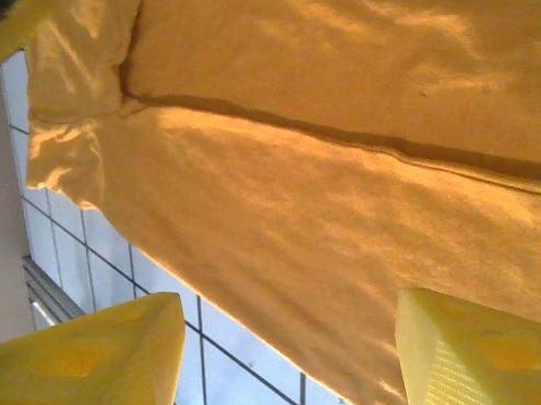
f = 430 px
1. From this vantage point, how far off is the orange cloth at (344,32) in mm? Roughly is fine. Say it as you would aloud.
one hundred seventy-seven millimetres
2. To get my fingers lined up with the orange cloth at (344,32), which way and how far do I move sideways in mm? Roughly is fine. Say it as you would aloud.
right: twenty-four millimetres
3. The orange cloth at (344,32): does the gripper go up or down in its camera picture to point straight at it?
up
